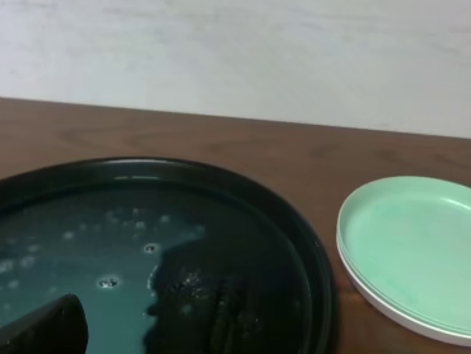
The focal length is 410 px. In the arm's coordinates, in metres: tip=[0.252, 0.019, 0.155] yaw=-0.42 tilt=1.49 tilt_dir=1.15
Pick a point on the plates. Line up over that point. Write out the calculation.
Plates: at (453, 251)
Where the gripper would land: below the picture
Gap right in the picture ≈ 0.159 m
Gap up in the picture ≈ 0.231 m
Picture right, in the arm's axes = (cos(yaw), sin(yaw)) = (cos(-0.42), sin(-0.42)) = (0.913, -0.408)
Picture up, in the arm's axes = (-sin(yaw), cos(yaw)) = (0.408, 0.913)
Move = gap right × picture right + gap up × picture up = 0.159 × (0.913, -0.408) + 0.231 × (0.408, 0.913) = (0.239, 0.146) m
Goal = tip + move = (0.252, 0.019) + (0.239, 0.146) = (0.491, 0.165) m
Length of the move = √(0.239² + 0.146²) = 0.280 m
Lined up to begin with (within 0.02 m)? 0.280 ≥ 0.02, so no
